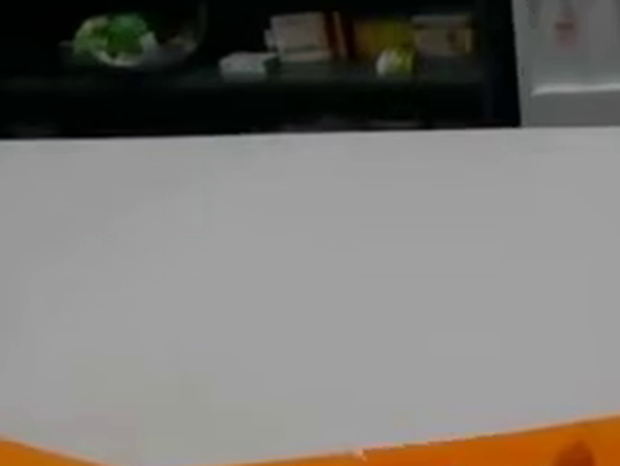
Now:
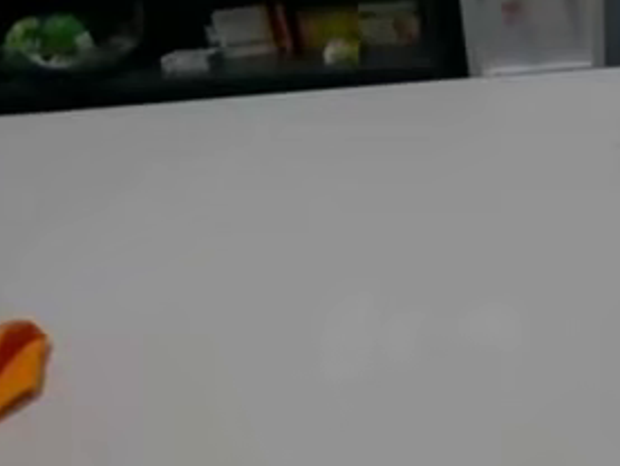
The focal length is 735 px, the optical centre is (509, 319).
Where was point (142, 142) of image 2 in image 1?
[195, 178]
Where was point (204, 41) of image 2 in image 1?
[263, 45]
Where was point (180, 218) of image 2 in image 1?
[226, 265]
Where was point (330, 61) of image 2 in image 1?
[382, 71]
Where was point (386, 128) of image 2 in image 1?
[428, 180]
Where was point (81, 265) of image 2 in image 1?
[131, 309]
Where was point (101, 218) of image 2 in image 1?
[153, 259]
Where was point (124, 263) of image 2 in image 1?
[171, 310]
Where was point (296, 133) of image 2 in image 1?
[341, 179]
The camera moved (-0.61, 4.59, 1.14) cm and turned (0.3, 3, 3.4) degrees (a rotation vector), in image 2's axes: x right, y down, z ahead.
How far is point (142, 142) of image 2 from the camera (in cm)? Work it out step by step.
Same point in image 1: (195, 178)
Lens distortion: small
Corrected for the turn = (195, 178) rotated by (-0.3, -3, -3.4) degrees = (141, 199)
Shift in y = 199 − 142 = 57 px
Pixels from centre = 199 − 319 = -120 px
Depth = (focal length × move down − pixels from centre × move ahead) ÷ shift = (735 × 4.59 − (-120) × 1.14) ÷ 57 = (3373.65 − (-136.8)) ÷ 57 = 3510.45 ÷ 57 = 61.6 cm
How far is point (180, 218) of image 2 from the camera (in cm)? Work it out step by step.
Same point in image 1: (226, 265)
Lens distortion: small
Corrected for the turn = (226, 265) rotated by (-0.3, -3, -3.4) degrees = (178, 286)
Shift in y = 286 − 218 = 68 px
Pixels from centre = 286 − 319 = -33 px
Depth = (focal length × move down − pixels from centre × move ahead) ÷ shift = (735 × 4.59 − (-33) × 1.14) ÷ 68 = (3373.65 − (-37.62)) ÷ 68 = 3411.27 ÷ 68 = 50.2 cm
